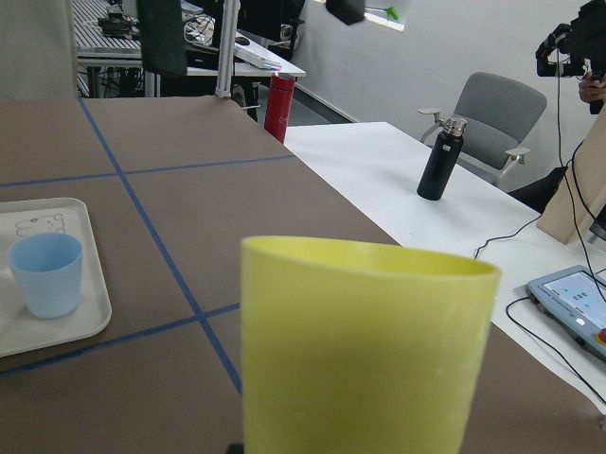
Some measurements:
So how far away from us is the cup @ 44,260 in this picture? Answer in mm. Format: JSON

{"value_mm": 533}

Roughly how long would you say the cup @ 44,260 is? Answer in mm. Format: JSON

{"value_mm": 100}

